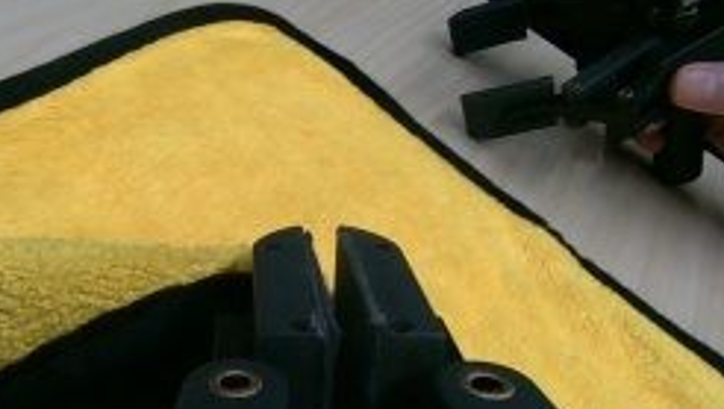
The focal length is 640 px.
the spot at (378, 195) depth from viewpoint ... 25.3 cm.
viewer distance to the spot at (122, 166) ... 20.0 cm.
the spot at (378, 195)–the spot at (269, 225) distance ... 5.4 cm.
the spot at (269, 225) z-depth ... 21.4 cm.
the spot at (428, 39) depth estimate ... 38.1 cm.
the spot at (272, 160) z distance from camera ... 23.8 cm.
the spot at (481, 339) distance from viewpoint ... 22.6 cm.
